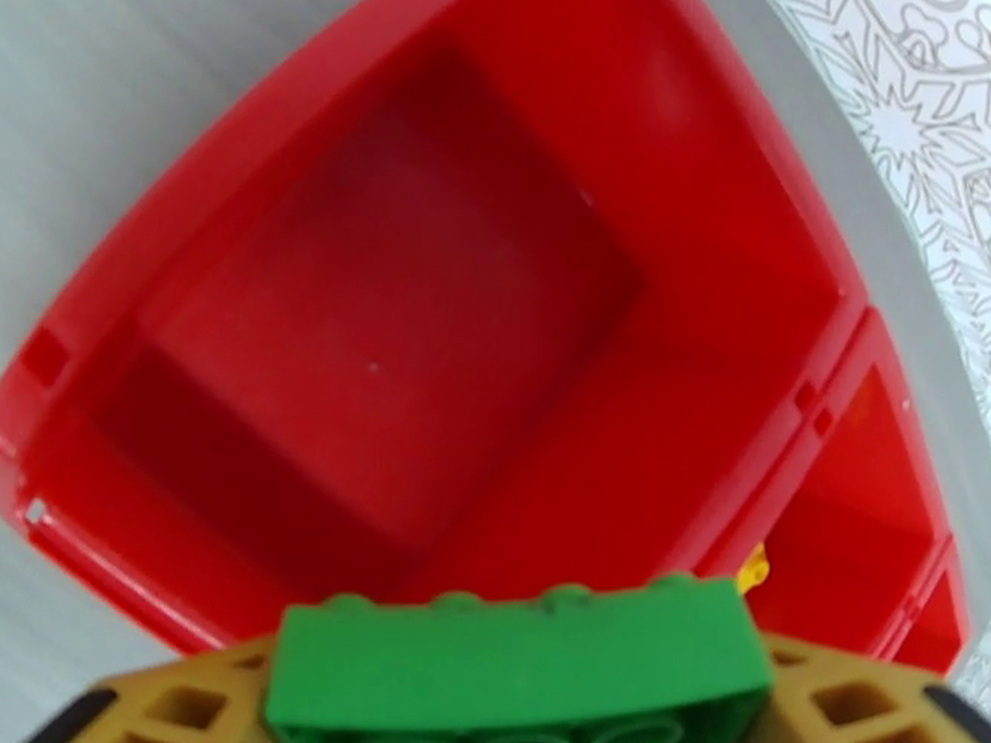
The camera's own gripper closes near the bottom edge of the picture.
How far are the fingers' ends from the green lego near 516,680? roughly 1 in
